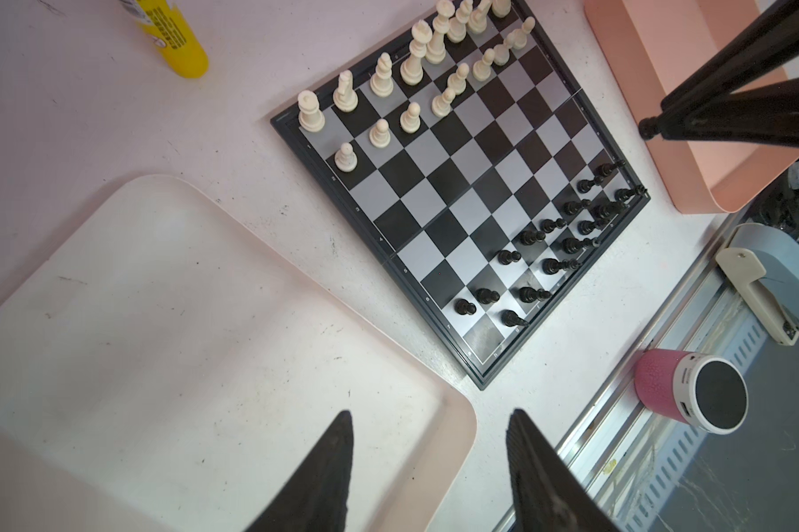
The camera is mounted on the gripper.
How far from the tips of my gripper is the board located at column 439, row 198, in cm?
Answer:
17.8 centimeters
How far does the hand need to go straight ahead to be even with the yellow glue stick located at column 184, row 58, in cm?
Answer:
17.9 centimeters
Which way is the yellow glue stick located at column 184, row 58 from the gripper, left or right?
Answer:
Left
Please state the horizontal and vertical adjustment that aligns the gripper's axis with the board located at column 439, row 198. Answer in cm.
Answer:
Right: 1.2 centimeters, up: 2.3 centimeters
